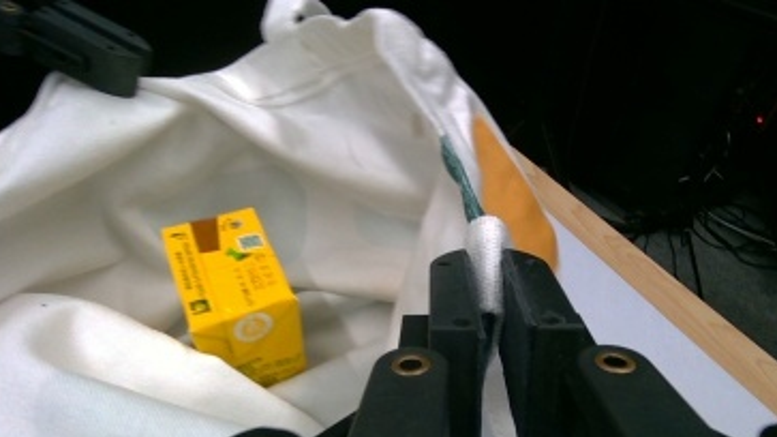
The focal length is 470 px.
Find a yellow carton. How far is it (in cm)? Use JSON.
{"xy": [240, 303], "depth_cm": 17.7}
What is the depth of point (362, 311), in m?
0.29
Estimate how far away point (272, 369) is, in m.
0.20
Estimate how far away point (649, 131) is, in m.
1.42
